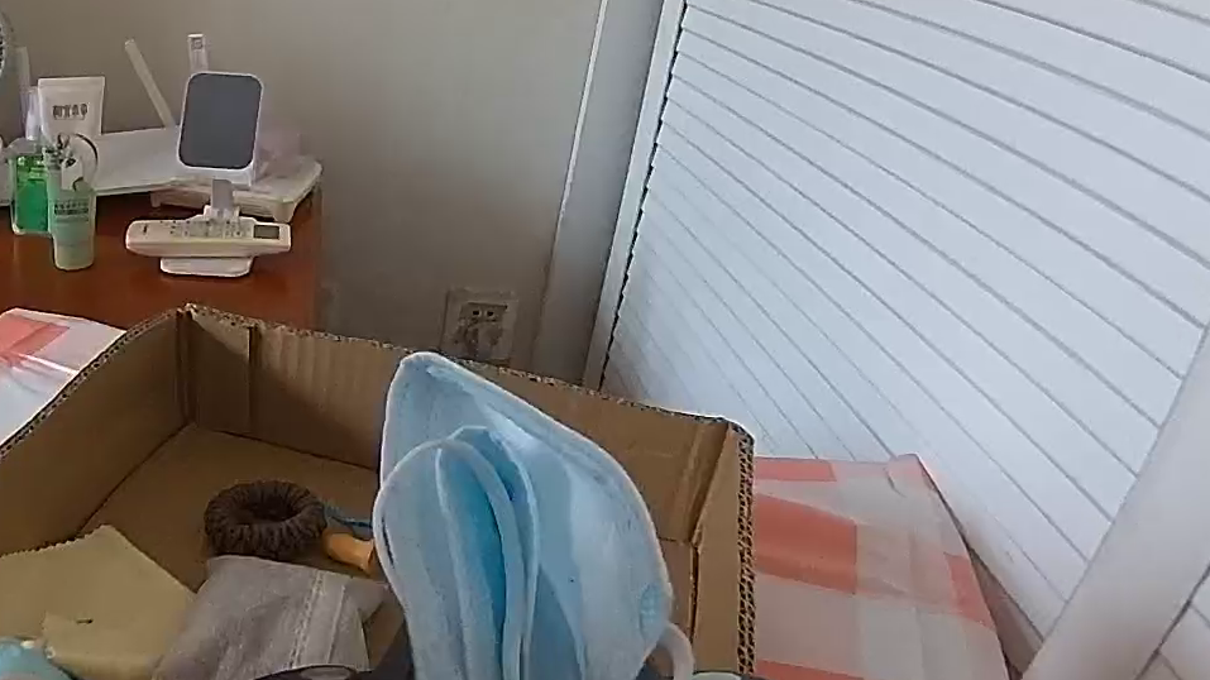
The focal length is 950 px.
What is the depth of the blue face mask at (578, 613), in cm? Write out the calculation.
True span ≈ 3.3 cm
Edges: (411, 645), (670, 596)
Span in the image = sqrt((670 - 411)^2 + (645 - 596)^2) = 264 px
Distance = focal length * true span / span in the image = 950 * 3.3 / 264 = 11.9 cm
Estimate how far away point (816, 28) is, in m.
0.637
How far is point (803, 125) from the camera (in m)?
0.661
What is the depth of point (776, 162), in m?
0.703
